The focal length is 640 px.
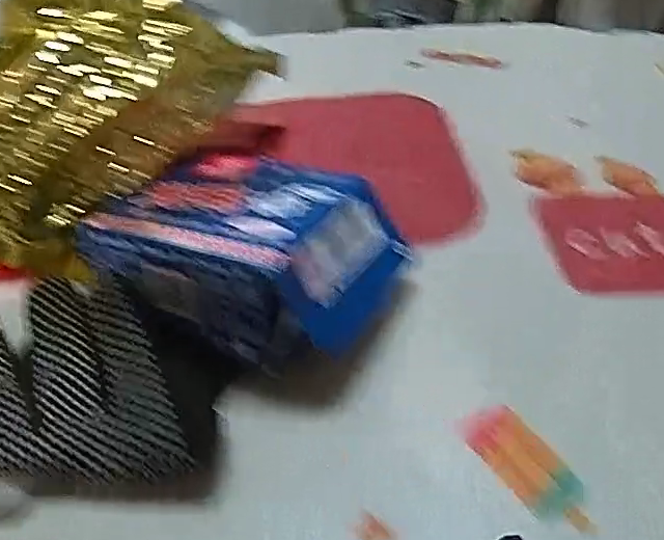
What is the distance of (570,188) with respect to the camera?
31.7 cm

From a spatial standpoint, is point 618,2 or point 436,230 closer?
point 436,230

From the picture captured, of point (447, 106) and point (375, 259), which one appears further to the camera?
point (447, 106)

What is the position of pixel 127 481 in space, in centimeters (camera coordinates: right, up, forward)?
(-6.7, -6.9, 19.4)

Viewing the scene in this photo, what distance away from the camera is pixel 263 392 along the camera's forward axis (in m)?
0.221

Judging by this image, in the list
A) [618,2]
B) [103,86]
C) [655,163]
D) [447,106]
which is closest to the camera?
[103,86]

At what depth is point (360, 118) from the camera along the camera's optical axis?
0.392 metres

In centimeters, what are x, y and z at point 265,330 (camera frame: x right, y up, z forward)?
(-2.2, -2.0, 20.7)

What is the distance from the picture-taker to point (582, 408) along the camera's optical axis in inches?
8.13

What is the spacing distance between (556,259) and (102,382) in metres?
0.195

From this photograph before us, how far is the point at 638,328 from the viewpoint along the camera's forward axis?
0.771 feet

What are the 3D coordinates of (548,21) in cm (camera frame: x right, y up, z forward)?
(27.2, 30.9, 71.6)

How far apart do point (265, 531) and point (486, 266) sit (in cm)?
14.8

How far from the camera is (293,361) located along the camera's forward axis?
23.2cm

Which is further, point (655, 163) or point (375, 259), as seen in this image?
point (655, 163)

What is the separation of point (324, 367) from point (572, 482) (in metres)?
0.096

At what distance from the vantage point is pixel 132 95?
209mm

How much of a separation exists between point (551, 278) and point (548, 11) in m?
0.578

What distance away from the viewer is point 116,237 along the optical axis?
8.62 inches

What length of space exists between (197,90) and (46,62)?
0.057m

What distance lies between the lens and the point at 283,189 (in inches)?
9.56

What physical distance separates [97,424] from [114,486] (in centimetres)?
2.2

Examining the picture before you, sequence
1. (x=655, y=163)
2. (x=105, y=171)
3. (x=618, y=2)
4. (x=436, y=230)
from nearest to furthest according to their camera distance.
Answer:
(x=105, y=171) → (x=436, y=230) → (x=655, y=163) → (x=618, y=2)
